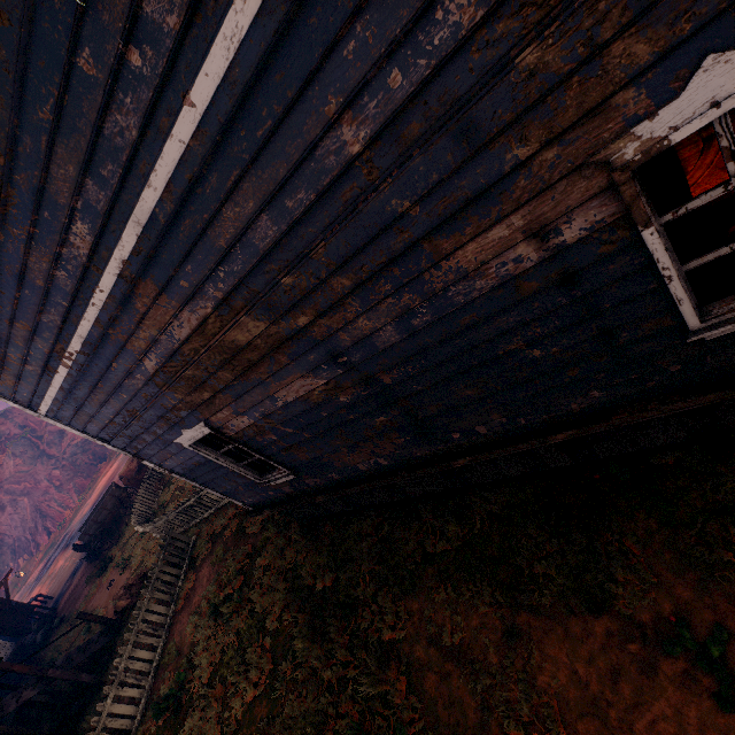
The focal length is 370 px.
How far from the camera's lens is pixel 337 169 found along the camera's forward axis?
2238mm

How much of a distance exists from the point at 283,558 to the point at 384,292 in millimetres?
7107

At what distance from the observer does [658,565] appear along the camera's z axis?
361cm

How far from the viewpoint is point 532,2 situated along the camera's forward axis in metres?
1.60

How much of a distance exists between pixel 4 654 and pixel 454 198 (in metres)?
27.2

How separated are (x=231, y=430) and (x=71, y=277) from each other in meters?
2.56

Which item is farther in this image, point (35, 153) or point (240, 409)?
point (240, 409)

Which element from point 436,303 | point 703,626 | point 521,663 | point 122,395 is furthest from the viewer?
point 122,395

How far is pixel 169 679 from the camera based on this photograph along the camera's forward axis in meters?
8.28

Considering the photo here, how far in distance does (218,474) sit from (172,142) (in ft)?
18.1

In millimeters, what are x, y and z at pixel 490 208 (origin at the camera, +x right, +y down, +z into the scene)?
(762, -982, 2270)

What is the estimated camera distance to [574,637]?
3758 millimetres

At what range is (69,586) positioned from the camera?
823 inches

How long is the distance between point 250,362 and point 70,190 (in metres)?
1.94

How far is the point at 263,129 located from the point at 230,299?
1.48 meters

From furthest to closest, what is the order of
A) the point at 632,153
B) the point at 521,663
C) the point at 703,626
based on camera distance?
the point at 521,663, the point at 703,626, the point at 632,153

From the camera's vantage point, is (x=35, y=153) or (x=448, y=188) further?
(x=35, y=153)

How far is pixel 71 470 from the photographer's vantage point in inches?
1618

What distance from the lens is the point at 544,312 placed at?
2791 mm

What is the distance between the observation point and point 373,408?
411cm

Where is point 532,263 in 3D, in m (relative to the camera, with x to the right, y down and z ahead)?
(1.12, -0.70, 2.49)

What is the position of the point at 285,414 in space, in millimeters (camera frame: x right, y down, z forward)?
(-1012, 573, 4531)

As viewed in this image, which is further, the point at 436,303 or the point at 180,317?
the point at 180,317
